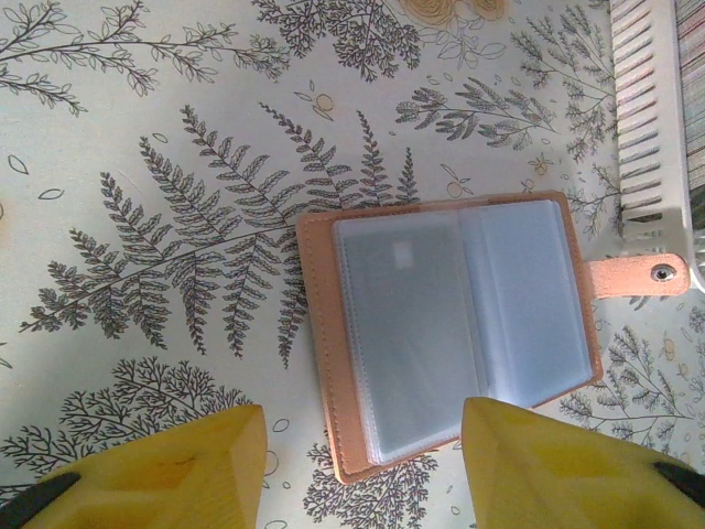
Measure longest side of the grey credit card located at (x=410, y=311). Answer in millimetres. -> approximately 96 millimetres
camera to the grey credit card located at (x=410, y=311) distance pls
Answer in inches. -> approximately 7.1 inches
